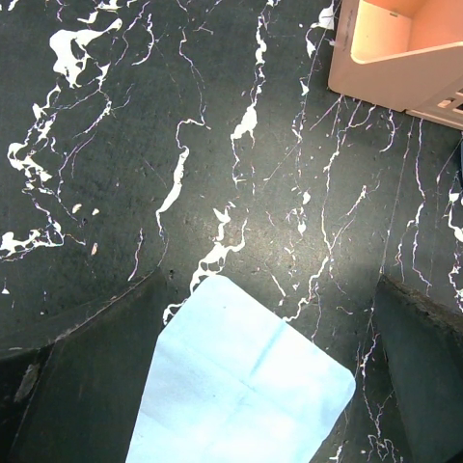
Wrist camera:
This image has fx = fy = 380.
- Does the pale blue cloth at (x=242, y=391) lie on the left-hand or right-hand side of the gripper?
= left
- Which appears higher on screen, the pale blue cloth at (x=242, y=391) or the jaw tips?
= the jaw tips
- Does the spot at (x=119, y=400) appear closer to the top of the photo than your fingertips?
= no
